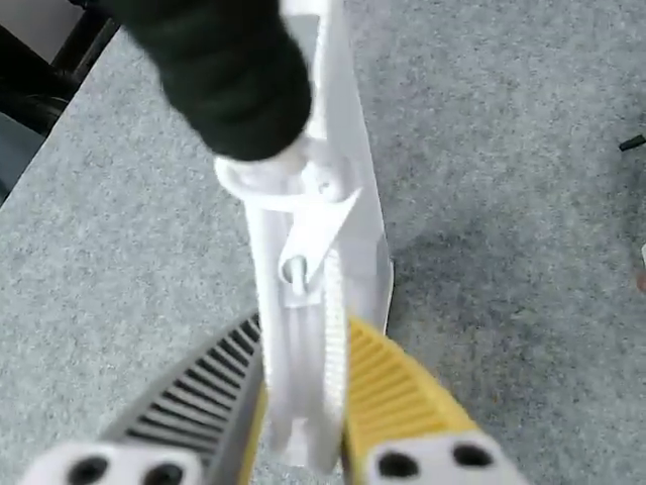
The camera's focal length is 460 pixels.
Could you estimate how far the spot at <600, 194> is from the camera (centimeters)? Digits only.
27.7
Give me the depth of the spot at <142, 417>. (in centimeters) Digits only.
8.5
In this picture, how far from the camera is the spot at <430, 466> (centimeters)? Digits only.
7.3
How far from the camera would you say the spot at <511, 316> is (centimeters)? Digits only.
27.1
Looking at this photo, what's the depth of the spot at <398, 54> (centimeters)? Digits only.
35.8
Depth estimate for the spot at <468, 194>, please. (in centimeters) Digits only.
30.3
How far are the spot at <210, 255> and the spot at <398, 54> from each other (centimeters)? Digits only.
21.3
